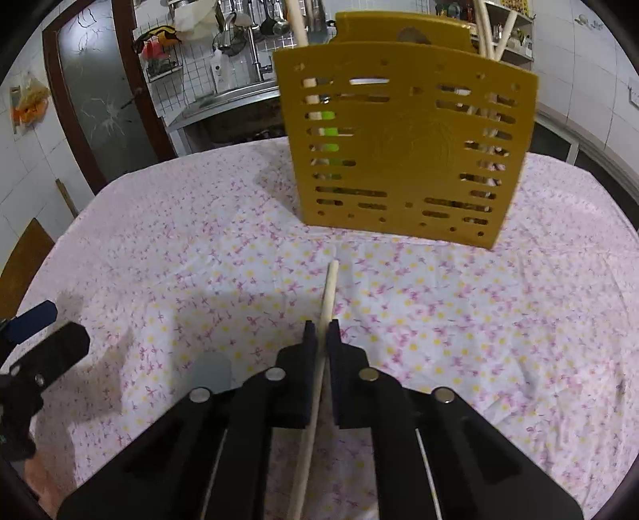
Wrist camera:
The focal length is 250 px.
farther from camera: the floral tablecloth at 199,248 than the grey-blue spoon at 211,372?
Yes

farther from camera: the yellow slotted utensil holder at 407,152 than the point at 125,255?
No

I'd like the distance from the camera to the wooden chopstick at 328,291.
~14.2 centimetres

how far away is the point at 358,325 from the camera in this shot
~12.9 centimetres

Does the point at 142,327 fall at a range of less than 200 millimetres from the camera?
Yes

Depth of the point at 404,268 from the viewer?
~15.0 centimetres

